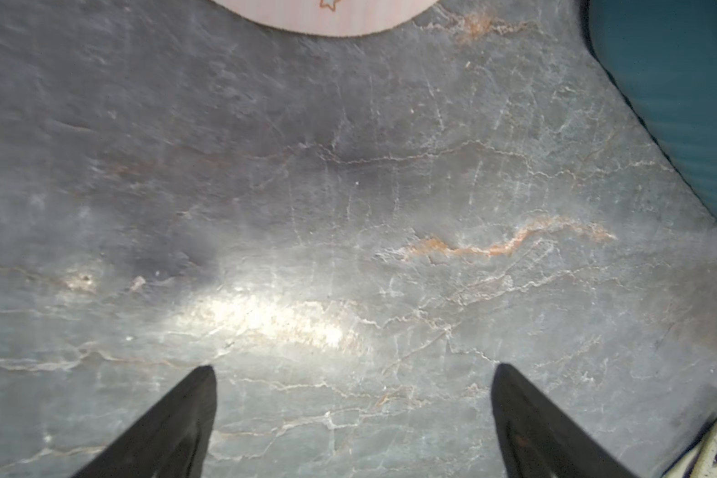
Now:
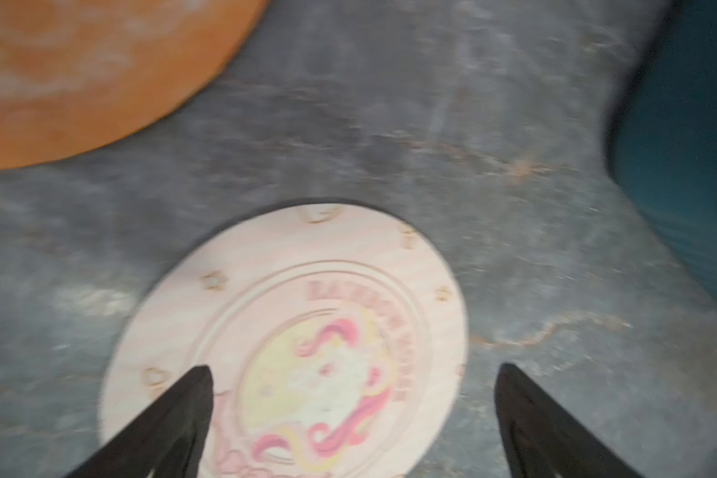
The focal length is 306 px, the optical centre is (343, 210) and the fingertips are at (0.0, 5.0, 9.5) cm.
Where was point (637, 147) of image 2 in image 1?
out of view
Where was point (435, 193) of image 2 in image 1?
[365, 45]
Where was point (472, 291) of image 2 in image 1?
[425, 183]
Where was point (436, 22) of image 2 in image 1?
out of view
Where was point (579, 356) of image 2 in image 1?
[558, 270]
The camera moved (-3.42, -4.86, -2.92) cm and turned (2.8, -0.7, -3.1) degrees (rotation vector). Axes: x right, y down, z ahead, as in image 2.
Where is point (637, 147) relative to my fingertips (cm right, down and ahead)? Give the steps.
Same point in image 1: out of view, so can't triangulate
Depth: about 16.8 cm
Right of the camera: about 16.2 cm
Down from the camera: about -3.3 cm
From the fingertips = (right, down, depth) - fingertips = (16.2, -3.3, 16.8) - (0.0, 5.0, 9.5) = (16.2, -8.3, 7.3) cm
Between the fingers? no
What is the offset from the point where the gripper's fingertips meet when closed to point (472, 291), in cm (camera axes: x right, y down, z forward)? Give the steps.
Same point in image 1: (425, 183)
Lens distortion: small
Corrected for the turn = (425, 183) rotated by (-2.8, 0.7, 3.1) degrees = (430, 203)
Shift in y = 203 - 291 = -88 px
Pixels from centre = 203 - 210 = -7 px
Depth = (focal length * move down - pixels from centre * move ahead) / shift = (306 * (-4.86) - (-7) * (-2.92)) / (-88) = (-1487.16 - 20.44) / (-88) = -1507.6 / (-88) = 17.1 cm
Right of the camera: about 7.2 cm
Down from the camera: about 4.3 cm
From the fingertips = (right, down, depth) - fingertips = (7.2, 4.3, 17.1) - (0.0, 5.0, 9.5) = (7.2, -0.7, 7.6) cm
Between the fingers? no
